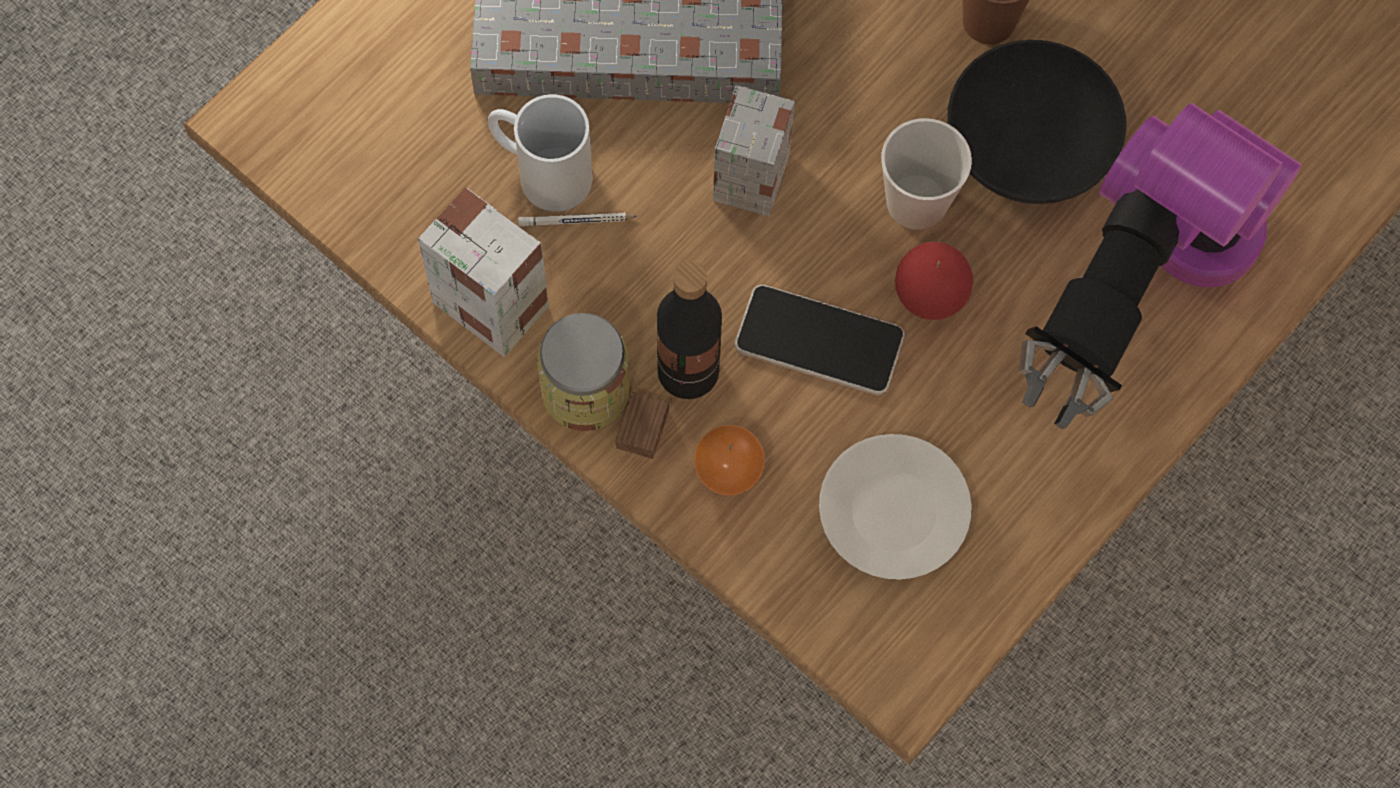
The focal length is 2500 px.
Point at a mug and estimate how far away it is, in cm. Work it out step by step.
Pixel: (549, 139)
Opposite edges: (528, 103), (578, 203)
Size in the image = √((578 − 528)² + (203 − 103)²) = 112 px
Real size ≈ 11.4 cm
Distance from the camera = focal length × real size ÷ size in the image = 2500 × 11.4 ÷ 112 = 254.5 cm
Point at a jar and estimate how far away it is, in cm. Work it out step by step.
Pixel: (584, 372)
Opposite edges: (539, 373), (628, 370)
Size in the image = √((628 − 539)² + (373 − 370)²) = 89 px
Real size ≈ 8.2 cm
Distance from the camera = focal length × real size ÷ size in the image = 2500 × 8.2 ÷ 89 = 230.3 cm
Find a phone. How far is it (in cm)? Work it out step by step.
Pixel: (820, 339)
Opposite edges: (744, 316), (895, 362)
Size in the image = √((895 − 744)² + (362 − 316)²) = 158 px
Real size ≈ 15.3 cm
Distance from the camera = focal length × real size ÷ size in the image = 2500 × 15.3 ÷ 158 = 242.1 cm
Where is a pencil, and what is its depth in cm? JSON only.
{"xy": [574, 219], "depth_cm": 247.0}
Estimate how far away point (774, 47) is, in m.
2.487
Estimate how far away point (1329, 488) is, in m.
3.051
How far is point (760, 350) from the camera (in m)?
2.425
